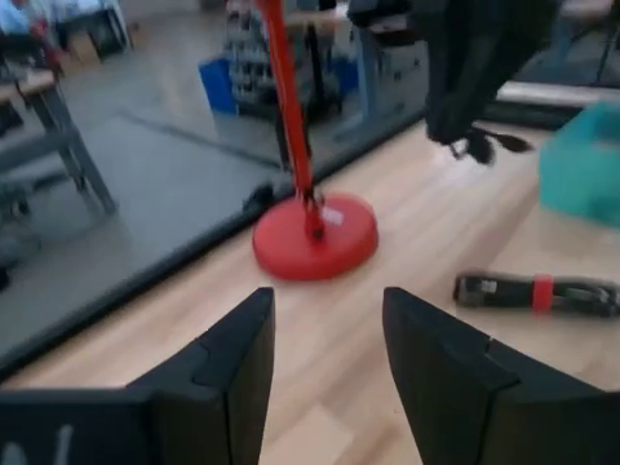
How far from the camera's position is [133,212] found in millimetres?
2618

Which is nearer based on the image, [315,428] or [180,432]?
[180,432]

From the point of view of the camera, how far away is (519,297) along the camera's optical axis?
359 mm

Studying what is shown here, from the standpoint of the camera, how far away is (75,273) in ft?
6.997

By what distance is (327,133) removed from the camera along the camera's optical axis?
3.118 m

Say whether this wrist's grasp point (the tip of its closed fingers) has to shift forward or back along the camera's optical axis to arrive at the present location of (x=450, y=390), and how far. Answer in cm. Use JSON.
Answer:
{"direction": "back", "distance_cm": 3.8}

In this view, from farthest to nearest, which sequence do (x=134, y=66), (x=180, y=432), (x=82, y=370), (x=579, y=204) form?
(x=134, y=66), (x=579, y=204), (x=82, y=370), (x=180, y=432)

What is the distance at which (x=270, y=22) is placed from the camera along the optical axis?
31.0 centimetres

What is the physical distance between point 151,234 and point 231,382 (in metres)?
2.458

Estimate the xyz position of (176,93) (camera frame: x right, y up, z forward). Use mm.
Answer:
(-1518, 1574, 4691)

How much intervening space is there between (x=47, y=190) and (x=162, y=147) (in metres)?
0.939

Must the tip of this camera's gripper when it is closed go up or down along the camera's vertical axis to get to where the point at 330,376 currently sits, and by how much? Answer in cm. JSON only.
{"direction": "down", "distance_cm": 9.9}

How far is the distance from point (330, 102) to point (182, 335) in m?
3.226

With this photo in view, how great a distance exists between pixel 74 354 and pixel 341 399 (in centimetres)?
27.6

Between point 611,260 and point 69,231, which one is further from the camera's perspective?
point 69,231

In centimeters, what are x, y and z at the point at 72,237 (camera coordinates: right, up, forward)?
(-142.9, -2.7, 245.6)

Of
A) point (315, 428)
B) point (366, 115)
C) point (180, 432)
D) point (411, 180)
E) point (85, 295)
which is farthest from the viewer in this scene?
point (366, 115)

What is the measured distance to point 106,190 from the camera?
8.848 feet

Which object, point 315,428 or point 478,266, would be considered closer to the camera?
point 315,428

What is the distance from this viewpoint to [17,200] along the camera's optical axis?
2.669 meters

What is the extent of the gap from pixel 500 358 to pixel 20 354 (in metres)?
0.476

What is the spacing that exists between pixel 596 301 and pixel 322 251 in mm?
244

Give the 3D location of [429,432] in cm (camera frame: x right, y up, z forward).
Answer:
(2.3, -3.9, 8.1)

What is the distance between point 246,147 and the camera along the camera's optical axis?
3213mm

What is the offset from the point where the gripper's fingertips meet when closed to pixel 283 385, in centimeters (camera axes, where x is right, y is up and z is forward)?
(-2.8, -10.7, 23.6)

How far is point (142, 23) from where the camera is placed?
17.185ft

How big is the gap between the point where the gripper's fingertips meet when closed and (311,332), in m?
0.289
